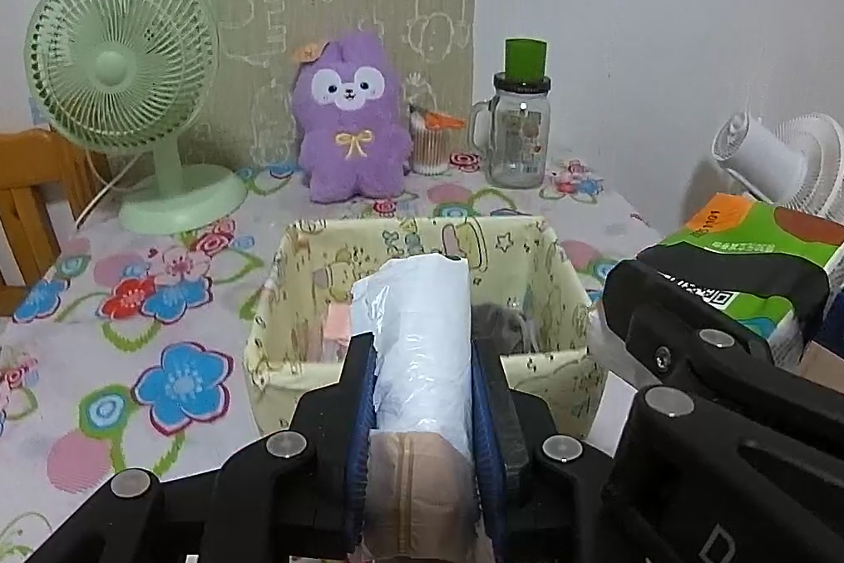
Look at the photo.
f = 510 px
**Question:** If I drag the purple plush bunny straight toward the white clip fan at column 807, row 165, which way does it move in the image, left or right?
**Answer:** right

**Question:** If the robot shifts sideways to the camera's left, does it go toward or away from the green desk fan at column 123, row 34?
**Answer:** toward

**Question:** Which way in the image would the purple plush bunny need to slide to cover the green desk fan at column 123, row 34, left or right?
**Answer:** left

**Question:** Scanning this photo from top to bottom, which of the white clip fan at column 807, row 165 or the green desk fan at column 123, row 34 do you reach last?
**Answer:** the white clip fan

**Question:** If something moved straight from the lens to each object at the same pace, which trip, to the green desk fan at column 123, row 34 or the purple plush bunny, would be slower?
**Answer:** the purple plush bunny

